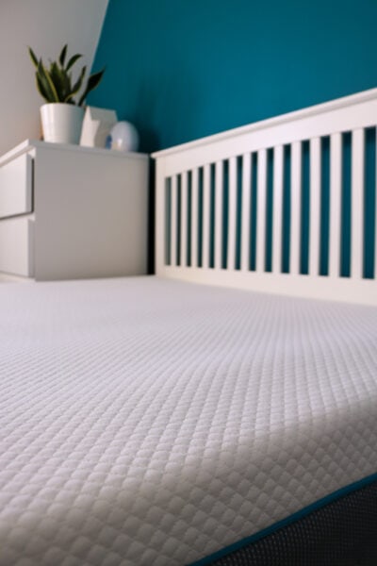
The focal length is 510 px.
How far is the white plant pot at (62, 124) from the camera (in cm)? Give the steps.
Edges: (40, 116), (83, 116)
Real size ≈ 17.5 cm
Apparent size = 83 - 40 = 43 px
Depth = focal length × real size / apparent size = 510 × 17.5 / 43 = 207.6 cm
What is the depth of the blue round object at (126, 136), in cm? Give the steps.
Edges: (124, 120), (124, 151)
Real size ≈ 12.5 cm
Apparent size = 151 - 120 = 31 px
Depth = focal length × real size / apparent size = 510 × 12.5 / 31 = 205.6 cm
